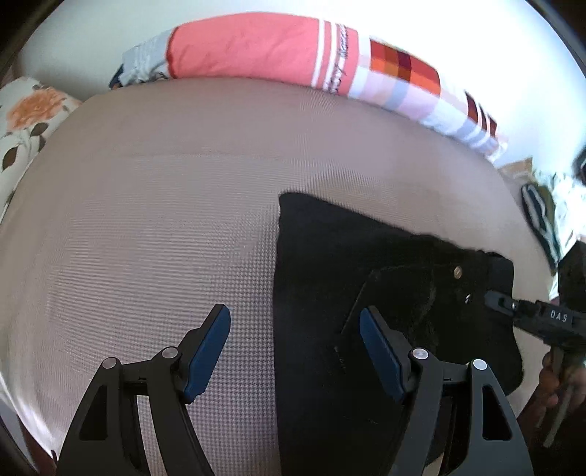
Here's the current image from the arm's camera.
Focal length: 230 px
**Determine whether the surface at 324,250 is positioned at a distance of less than 0.3 m from the camera. Yes or no?**
yes

**Could you work out the distance between the surface at 125,336 and the surface at 319,364 (m)? Use a full sentence.**
The vector from the surface at 125,336 to the surface at 319,364 has a length of 0.139 m.

**In terms of distance from the camera, does the surface at 275,174 exceed the surface at 412,72? Yes or no?**
no

**what is distance of the surface at 316,119 to the camera
In m, please. Use a full sentence.**
In camera coordinates, the surface at 316,119 has a depth of 0.296 m.

**How far does the surface at 125,336 lie from the point of view of this shot (m)? Use a full sentence.**
The camera's distance to the surface at 125,336 comes out to 0.121 m.

**distance the surface at 412,72 and the surface at 316,119
In m, please. Reply in plain English.**
Straight-line distance, the surface at 412,72 to the surface at 316,119: 0.246 m.

